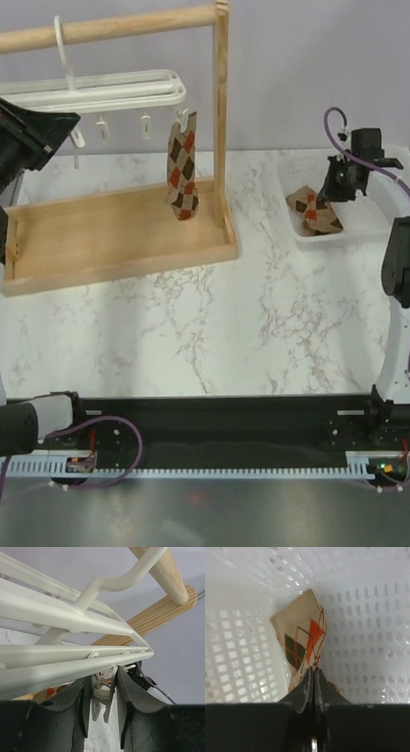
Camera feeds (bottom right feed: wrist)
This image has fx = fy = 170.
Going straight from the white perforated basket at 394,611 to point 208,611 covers 18.0 cm.
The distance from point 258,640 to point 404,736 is 19.0 cm.
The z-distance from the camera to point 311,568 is 18.7 cm.
